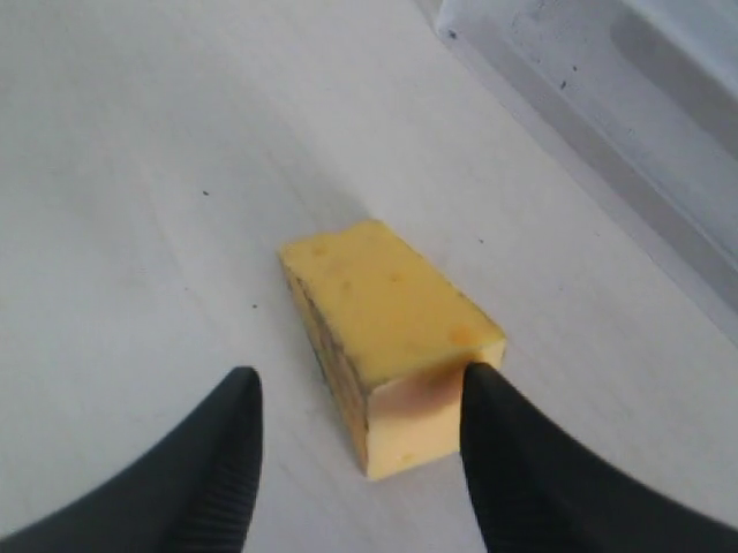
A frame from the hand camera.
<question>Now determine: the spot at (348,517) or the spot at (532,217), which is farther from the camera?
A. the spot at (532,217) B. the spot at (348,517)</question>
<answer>A.</answer>
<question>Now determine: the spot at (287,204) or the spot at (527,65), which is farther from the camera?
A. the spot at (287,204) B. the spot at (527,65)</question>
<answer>B.</answer>
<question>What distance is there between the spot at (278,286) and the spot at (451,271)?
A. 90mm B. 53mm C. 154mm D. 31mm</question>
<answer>B.</answer>
